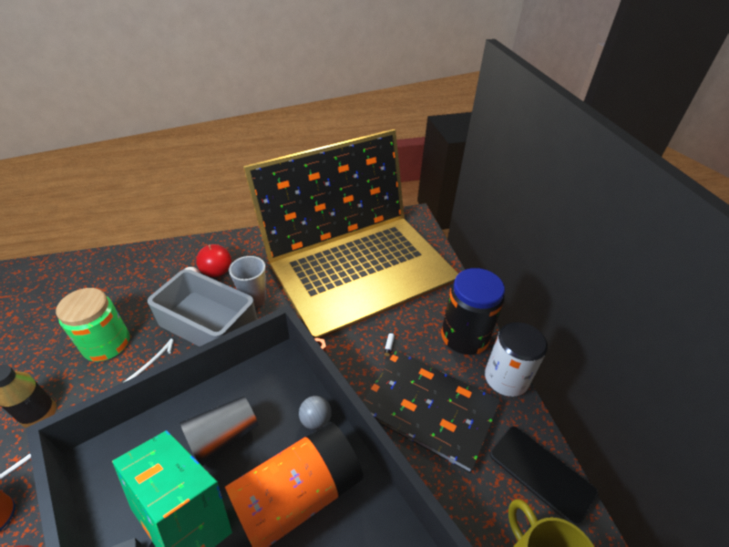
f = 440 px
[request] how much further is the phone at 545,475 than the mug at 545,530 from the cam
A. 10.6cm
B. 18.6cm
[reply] A.
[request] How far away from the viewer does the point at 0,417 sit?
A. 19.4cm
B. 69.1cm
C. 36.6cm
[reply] B.
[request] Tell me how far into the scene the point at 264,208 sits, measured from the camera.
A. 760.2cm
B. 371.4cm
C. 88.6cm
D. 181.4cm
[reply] C.
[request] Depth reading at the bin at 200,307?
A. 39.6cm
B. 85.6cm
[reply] B.
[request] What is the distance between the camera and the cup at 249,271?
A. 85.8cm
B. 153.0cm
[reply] A.
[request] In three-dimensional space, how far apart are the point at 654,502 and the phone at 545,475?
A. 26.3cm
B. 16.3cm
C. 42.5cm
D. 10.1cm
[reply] B.
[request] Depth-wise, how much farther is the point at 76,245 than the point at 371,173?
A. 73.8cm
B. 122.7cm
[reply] B.
